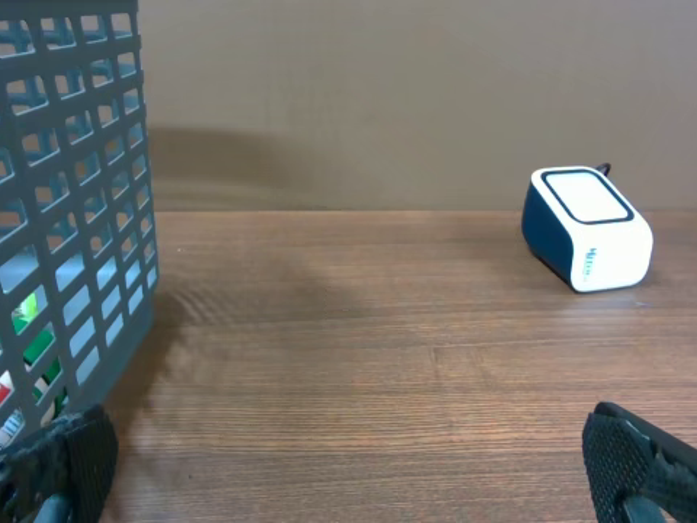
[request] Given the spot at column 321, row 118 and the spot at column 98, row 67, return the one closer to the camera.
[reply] spot at column 98, row 67
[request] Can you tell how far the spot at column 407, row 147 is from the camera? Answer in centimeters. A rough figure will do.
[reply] 59
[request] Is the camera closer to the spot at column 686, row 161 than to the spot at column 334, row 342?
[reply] no
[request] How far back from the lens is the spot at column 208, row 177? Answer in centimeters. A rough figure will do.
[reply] 60
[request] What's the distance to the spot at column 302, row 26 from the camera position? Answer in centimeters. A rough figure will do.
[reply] 52
